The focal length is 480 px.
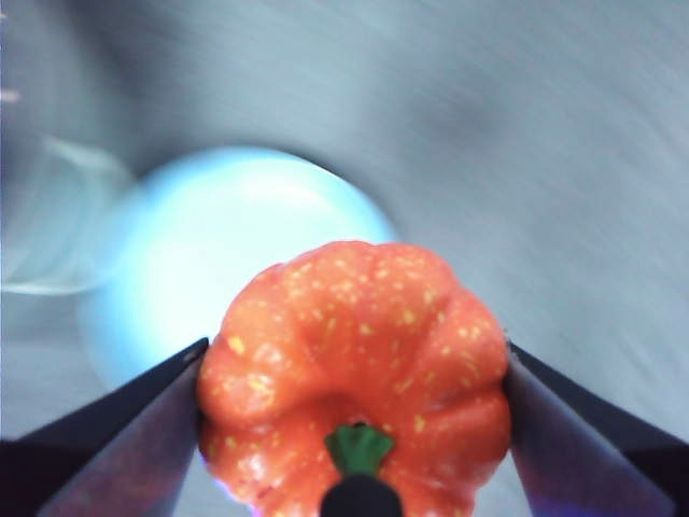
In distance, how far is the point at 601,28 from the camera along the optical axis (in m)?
0.408

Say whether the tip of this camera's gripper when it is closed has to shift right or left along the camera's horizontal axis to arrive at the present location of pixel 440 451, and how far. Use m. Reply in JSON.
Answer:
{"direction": "right", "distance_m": 0.018}

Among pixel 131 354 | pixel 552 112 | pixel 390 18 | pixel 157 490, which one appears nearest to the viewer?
pixel 157 490

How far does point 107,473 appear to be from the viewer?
0.263 ft

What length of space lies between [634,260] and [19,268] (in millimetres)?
465

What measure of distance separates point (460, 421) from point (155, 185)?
292 mm

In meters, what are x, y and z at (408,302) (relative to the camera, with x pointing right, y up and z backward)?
(0.012, -0.010, -0.107)

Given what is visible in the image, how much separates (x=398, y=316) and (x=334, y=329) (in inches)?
0.56

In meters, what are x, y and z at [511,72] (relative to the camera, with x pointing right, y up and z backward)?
(0.127, 0.148, -0.392)

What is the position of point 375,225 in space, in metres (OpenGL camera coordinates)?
(0.016, 0.023, -0.349)

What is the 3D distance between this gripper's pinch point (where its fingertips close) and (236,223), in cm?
23.2

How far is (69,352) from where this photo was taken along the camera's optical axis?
0.324 metres

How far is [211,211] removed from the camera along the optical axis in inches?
13.35

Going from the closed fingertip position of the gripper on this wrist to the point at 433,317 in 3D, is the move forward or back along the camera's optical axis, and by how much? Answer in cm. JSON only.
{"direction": "back", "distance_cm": 2.5}

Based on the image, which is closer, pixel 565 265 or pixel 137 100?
pixel 137 100

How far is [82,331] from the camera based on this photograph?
326 millimetres

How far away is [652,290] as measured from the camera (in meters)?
0.417

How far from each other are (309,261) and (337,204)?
0.237 meters

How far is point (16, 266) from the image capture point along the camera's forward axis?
1.042 feet

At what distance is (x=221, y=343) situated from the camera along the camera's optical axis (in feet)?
0.365

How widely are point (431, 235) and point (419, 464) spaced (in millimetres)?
286

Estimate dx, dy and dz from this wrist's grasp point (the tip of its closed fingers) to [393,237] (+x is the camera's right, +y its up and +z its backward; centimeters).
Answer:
(2.9, 4.0, -21.5)

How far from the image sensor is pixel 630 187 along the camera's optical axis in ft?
1.352

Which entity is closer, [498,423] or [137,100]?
[498,423]

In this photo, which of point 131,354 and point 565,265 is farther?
point 565,265

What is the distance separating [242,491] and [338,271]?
2.00 inches

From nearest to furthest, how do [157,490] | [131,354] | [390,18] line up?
1. [157,490]
2. [131,354]
3. [390,18]
